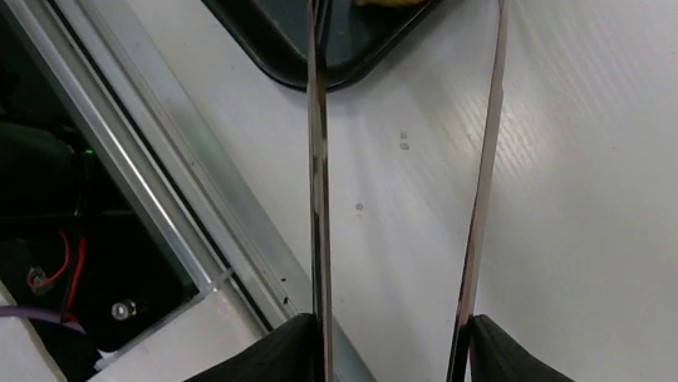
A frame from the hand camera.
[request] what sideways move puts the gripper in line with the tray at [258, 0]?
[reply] Left 7.3 centimeters
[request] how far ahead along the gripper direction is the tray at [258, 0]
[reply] 18.0 centimeters
